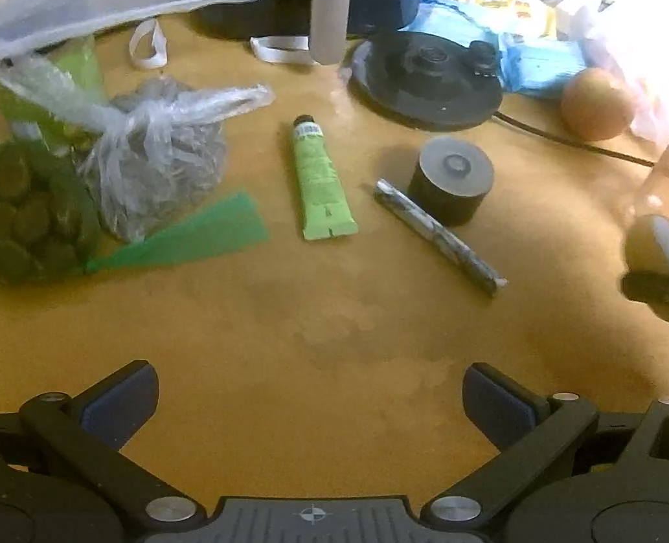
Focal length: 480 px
> What is the distance between the camera and the black cylinder at x=447, y=180? Use a full sentence.
In camera coordinates, the black cylinder at x=447, y=180 has a depth of 0.309 m.
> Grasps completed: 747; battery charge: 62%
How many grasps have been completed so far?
So far, 747 grasps have been completed.
> In this image, which is closer: the green tube at x=319, y=178 or the surface at x=575, y=34? Use a full sentence.
Of the green tube at x=319, y=178 and the surface at x=575, y=34, nearest the camera position is the green tube at x=319, y=178.
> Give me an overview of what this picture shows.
A two-fingered gripper reaches over an orange-brown tabletop with assorted items spread across it. Near the middle are a small squeeze tube, a dark cylinder and a slim stick-shaped object. Plastic bags, a round black base and other clutter sit around the back and sides.
> How far from the camera would you say the wooden table at x=251, y=331 is? Use a full sentence.
The wooden table at x=251, y=331 lies at roughly 0.276 m from the camera.
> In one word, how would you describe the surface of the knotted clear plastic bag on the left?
Wrinkled
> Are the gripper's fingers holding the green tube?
No, the green tube is lying on the table.
> Which has the larger distance to the camera, the surface at x=299, y=338 or the surface at x=607, y=235? Use a full sentence.
In terms of distance to the camera, between the surface at x=299, y=338 and the surface at x=607, y=235 the larger belongs to the surface at x=607, y=235.
